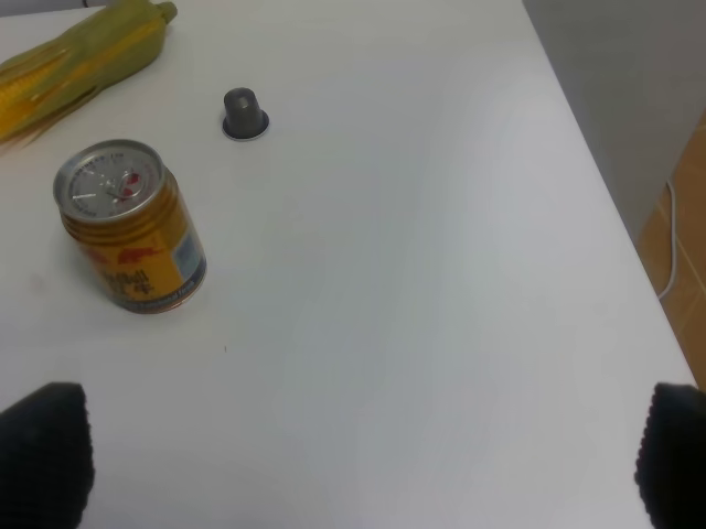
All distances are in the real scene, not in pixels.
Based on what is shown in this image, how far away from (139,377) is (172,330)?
3.5 centimetres

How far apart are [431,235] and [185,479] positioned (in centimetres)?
22.1

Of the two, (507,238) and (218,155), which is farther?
(218,155)

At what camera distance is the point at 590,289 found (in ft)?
1.421

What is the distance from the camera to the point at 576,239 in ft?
1.501

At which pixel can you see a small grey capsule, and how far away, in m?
(244, 115), 0.507 m

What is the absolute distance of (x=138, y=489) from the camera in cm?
36.0

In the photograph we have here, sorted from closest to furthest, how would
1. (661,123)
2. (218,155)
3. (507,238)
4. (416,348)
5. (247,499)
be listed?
(247,499)
(416,348)
(507,238)
(218,155)
(661,123)

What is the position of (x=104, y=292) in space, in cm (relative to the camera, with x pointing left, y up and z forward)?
(16.2, -1.8, 43.7)

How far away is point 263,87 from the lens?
0.557 meters

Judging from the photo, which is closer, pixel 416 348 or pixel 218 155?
pixel 416 348

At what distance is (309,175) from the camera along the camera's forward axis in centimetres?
49.8

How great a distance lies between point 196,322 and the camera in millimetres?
423

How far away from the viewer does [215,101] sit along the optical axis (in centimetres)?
54.7

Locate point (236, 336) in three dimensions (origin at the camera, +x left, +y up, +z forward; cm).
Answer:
(7.4, -4.4, 41.6)

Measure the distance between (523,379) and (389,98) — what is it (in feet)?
0.863

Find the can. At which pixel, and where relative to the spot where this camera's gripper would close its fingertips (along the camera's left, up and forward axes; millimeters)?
(130, 227), offset (123, 50, 243)

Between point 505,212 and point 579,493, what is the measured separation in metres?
0.197

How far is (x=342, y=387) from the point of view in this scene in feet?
1.293
